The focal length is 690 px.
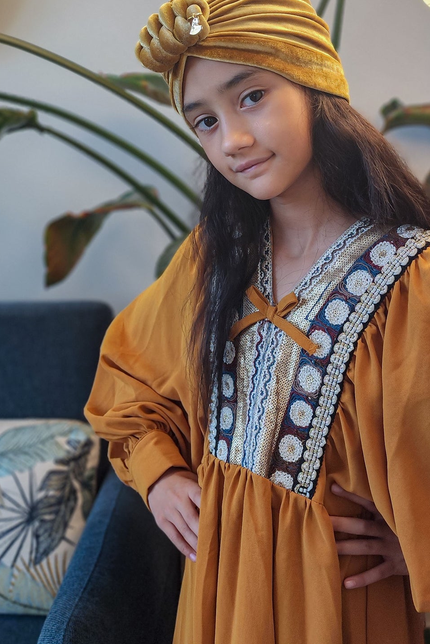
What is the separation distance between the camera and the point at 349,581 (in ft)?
2.62

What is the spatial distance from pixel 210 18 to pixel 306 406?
0.44 metres

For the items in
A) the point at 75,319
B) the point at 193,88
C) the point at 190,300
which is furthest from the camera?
the point at 75,319

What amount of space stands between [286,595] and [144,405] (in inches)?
13.0

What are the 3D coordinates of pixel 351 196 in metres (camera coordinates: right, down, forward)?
(0.16, -0.15, 0.81)

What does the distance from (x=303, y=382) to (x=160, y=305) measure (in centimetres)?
29

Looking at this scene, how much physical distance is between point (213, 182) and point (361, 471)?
1.34ft

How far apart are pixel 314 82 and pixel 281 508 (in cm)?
48

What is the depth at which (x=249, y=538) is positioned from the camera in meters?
0.81

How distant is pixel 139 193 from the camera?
4.58 feet

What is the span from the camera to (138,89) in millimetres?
1314

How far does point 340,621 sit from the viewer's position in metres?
0.77

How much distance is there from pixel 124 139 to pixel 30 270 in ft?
1.31

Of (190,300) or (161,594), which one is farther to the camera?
(161,594)

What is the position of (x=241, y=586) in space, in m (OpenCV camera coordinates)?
(0.03, 0.30, 0.81)

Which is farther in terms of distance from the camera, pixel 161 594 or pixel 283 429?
pixel 161 594

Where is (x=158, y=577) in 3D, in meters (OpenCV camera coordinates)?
(-0.10, 0.44, 1.25)

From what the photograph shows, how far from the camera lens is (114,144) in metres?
1.51

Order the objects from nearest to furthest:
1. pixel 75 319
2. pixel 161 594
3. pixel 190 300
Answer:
pixel 190 300 < pixel 161 594 < pixel 75 319

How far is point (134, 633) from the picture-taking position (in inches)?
42.8

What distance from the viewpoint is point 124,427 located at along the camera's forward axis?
1.00 meters

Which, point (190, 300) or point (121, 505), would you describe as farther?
point (121, 505)

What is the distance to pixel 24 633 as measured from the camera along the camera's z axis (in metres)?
1.32
